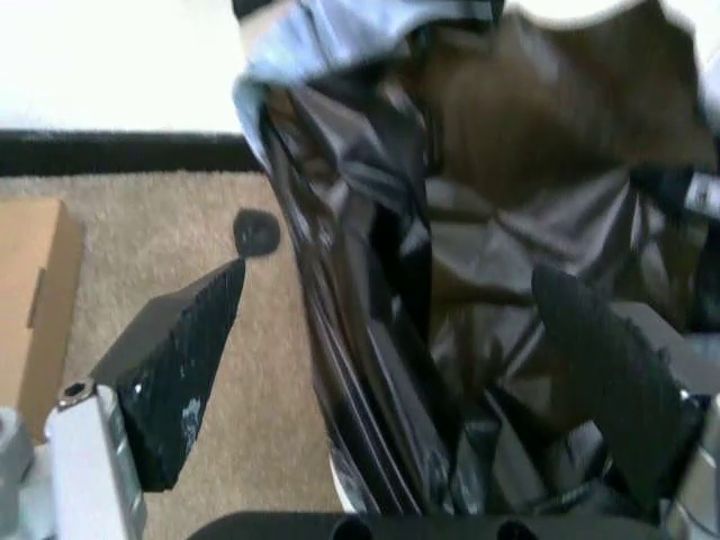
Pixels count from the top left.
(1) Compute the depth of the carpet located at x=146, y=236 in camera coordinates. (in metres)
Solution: ~0.454m
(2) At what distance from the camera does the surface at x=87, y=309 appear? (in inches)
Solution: ~15.9in
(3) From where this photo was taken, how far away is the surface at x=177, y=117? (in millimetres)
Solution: ~452mm
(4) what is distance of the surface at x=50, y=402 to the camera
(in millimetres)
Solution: ~346mm
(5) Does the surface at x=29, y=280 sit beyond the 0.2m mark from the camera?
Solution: yes
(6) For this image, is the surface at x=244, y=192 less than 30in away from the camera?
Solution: yes
